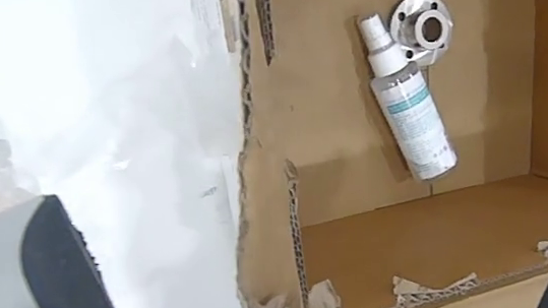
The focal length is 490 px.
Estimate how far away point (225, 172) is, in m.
0.374
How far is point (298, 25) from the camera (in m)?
0.342
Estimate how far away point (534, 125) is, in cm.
43.4
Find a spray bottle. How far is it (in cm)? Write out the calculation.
Position in the image: (400, 84)
Edge pixels: (367, 17), (441, 175)
Apparent span = √((441 − 367)² + (175 − 17)²) = 174 px
True span ≈ 12.9 cm
Distance from the camera = focal length × true span / apparent span = 490 × 12.9 / 174 = 36.3 cm
